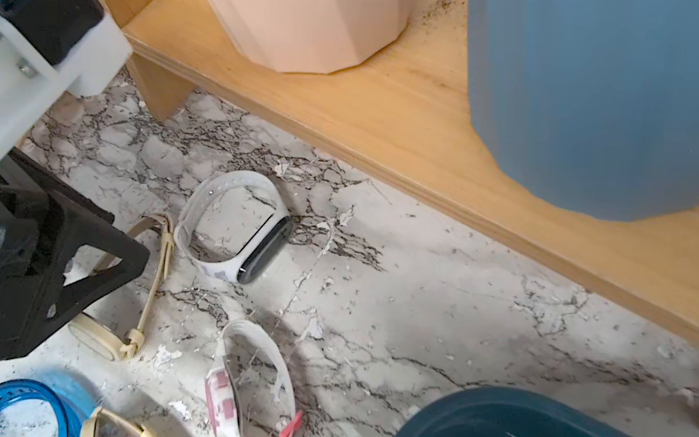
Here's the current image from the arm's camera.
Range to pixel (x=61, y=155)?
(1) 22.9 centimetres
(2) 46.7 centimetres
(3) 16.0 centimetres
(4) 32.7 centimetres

4

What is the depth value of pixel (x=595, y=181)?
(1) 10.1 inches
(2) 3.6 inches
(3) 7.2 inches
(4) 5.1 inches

3

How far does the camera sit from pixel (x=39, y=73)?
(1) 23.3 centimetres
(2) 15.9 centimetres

2

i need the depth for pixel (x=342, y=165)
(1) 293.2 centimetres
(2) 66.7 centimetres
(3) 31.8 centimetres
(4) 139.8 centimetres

3

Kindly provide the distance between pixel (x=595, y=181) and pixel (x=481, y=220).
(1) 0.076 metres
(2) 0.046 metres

2

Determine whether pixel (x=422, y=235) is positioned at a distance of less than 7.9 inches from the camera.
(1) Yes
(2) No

2

